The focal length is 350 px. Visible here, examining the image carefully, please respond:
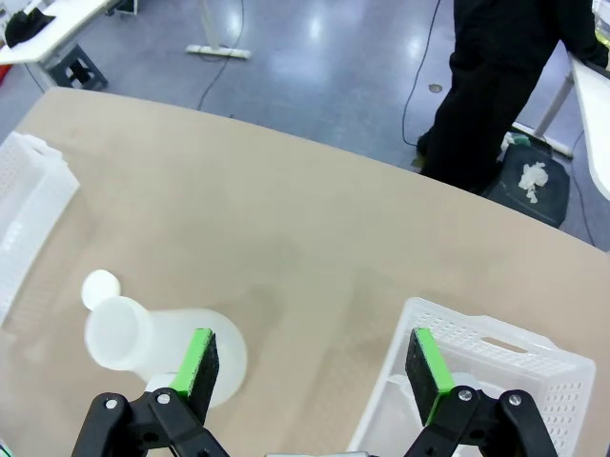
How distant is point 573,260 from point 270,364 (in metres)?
0.39

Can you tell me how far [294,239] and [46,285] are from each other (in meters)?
0.36

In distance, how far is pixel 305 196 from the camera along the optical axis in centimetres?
41.1

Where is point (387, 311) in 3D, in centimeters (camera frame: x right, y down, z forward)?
(8.4, 8.1, 34.8)

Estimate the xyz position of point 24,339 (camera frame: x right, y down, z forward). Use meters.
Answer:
(-0.400, 0.149, 0.357)

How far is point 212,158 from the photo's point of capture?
17.60 inches

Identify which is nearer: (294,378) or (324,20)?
(294,378)

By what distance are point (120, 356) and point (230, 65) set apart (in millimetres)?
1960

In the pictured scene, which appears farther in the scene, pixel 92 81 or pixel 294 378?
pixel 92 81

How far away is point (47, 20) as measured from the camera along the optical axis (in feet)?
2.66

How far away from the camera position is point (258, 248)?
0.39 m

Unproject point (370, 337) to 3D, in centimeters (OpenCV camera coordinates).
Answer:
(6.5, 10.5, 33.8)

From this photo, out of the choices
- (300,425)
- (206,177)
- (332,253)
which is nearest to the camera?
(300,425)

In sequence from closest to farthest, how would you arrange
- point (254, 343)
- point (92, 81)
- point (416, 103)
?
point (254, 343) < point (416, 103) < point (92, 81)

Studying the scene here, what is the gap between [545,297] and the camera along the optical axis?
0.34m

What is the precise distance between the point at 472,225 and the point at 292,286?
223 mm

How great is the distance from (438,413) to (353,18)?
7.698 ft

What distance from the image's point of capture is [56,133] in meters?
0.52

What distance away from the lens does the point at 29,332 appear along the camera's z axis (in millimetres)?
361

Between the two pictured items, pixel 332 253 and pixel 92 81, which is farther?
pixel 92 81

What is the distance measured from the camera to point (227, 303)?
1.193ft

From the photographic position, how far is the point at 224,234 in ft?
1.31

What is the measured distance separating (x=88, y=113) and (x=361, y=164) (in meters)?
0.51
